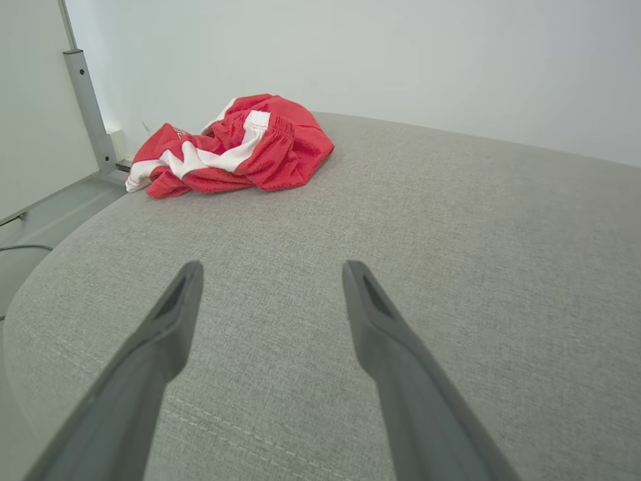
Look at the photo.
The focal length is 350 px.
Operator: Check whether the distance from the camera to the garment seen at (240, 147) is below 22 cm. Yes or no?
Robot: no
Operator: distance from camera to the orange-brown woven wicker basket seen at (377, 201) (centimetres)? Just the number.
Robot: not in view
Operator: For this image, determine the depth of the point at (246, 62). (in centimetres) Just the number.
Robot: 73.1
